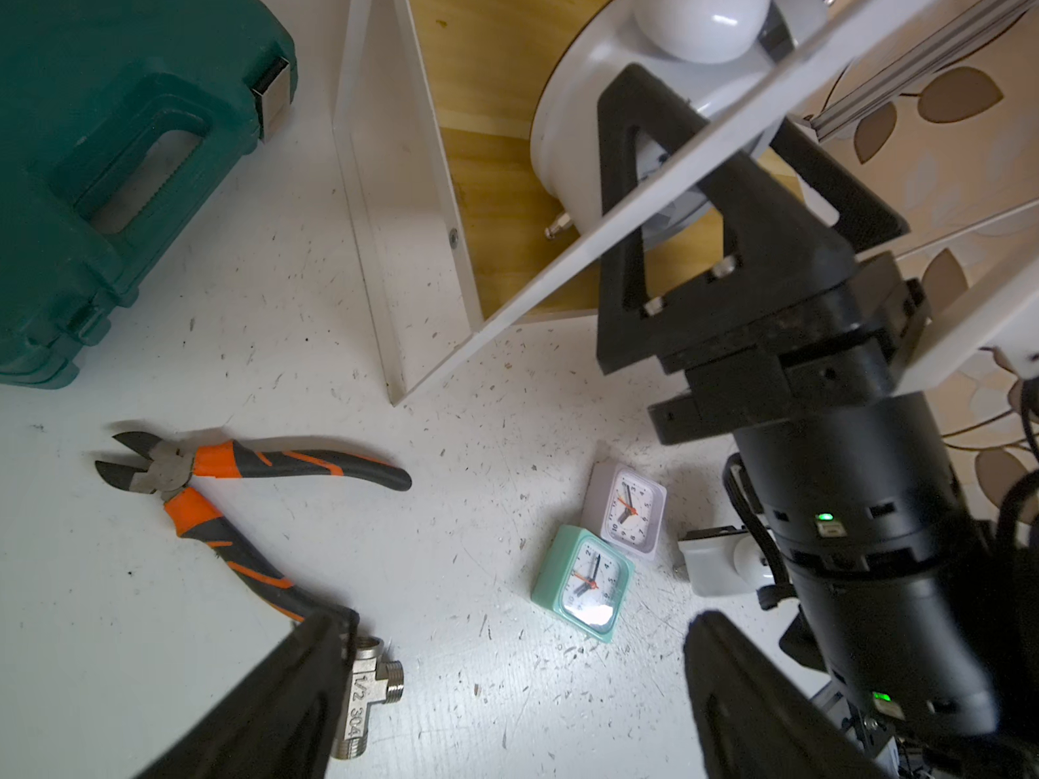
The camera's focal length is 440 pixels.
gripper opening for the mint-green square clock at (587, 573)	6.6 centimetres.
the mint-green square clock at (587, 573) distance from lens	32.0 centimetres.
